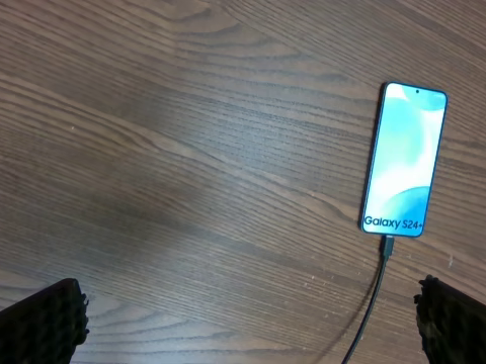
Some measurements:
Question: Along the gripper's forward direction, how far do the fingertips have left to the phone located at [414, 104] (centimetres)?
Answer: Looks like 26.8 centimetres.

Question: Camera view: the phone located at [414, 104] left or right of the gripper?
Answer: Right!

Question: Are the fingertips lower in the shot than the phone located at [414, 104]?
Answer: Yes.

